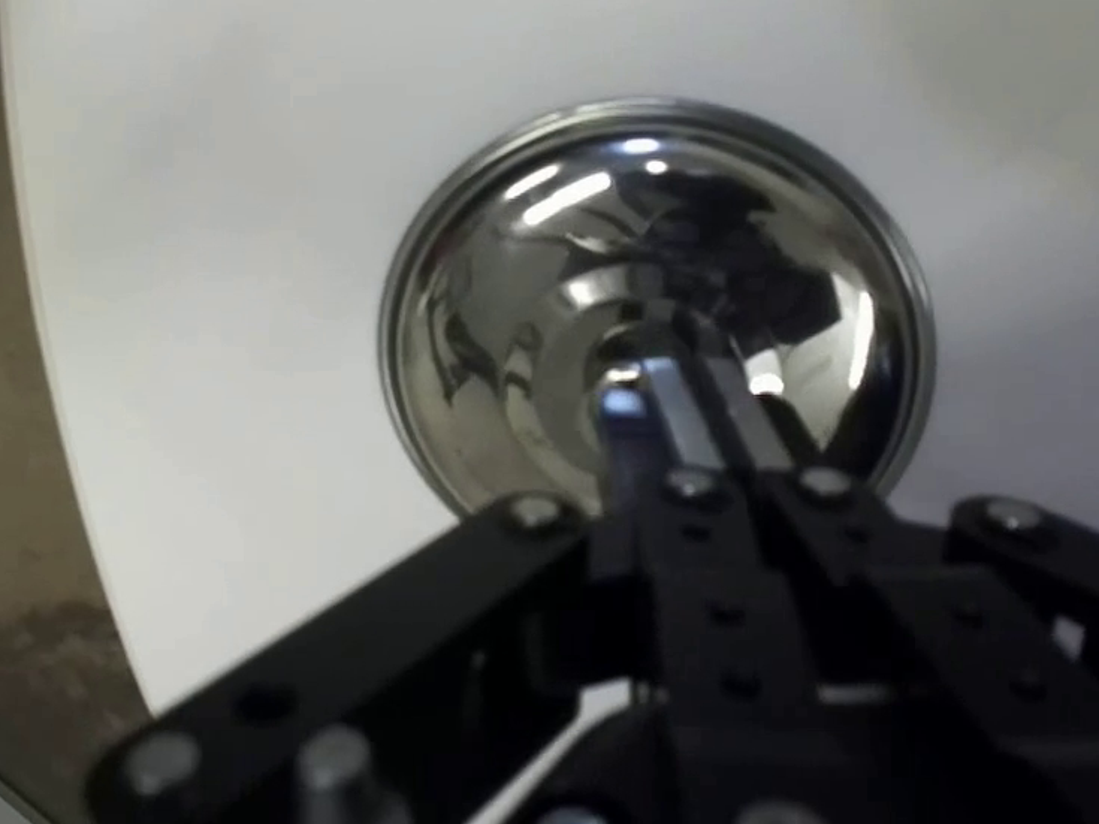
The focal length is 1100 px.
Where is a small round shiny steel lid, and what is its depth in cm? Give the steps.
Position in the image: (646, 211)
Opposite edges: (382, 322), (923, 283)
Apparent span = √((923 − 382)² + (322 − 283)²) = 542 px
True span ≈ 9.3 cm
Depth = focal length × true span ÷ apparent span = 1100 × 9.3 ÷ 542 = 18.9 cm
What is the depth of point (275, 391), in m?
0.22
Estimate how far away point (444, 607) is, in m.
0.10
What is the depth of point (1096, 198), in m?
0.17
